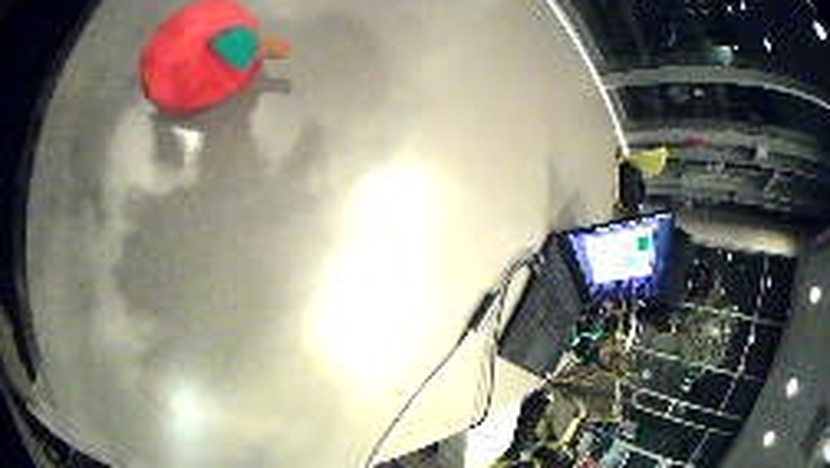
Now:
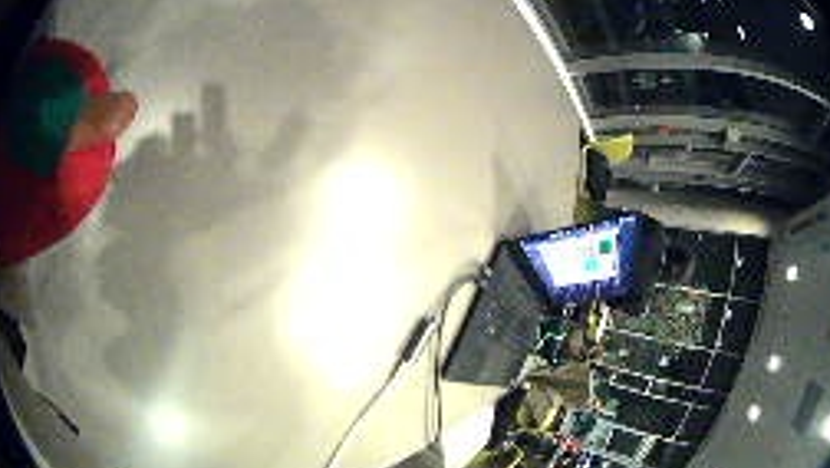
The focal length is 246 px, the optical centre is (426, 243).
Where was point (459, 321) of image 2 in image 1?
[514, 303]
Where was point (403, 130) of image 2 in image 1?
[483, 127]
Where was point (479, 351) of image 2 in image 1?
[528, 334]
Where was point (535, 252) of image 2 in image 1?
[581, 245]
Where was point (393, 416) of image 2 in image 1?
[452, 386]
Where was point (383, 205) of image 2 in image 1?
[467, 187]
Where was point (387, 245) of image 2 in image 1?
[468, 221]
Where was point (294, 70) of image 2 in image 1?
[408, 68]
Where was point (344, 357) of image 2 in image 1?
[425, 317]
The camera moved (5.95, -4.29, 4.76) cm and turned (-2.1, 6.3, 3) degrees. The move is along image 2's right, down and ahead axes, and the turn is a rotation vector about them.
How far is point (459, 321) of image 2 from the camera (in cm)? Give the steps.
Match in image 1: (514, 303)
Lens distortion: small
Corrected for the turn = (514, 303) rotated by (2.1, -6.3, -3) degrees = (487, 288)
Disparity in y = 288 - 321 = -33 px
Pixels from centre = 288 - 243 = 45 px
Depth = (focal length * move down - pixels from centre * move ahead) / disparity = (246 * (-4.29) - 45 * 4.76) / (-33) = (-1055.34 - 214.2) / (-33) = -1269.54 / (-33) = 38.5 cm
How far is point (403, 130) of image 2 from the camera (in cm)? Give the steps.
Match in image 1: (483, 127)
Lens distortion: too large to triangulate
Depth by eye ≈ 26.0 cm
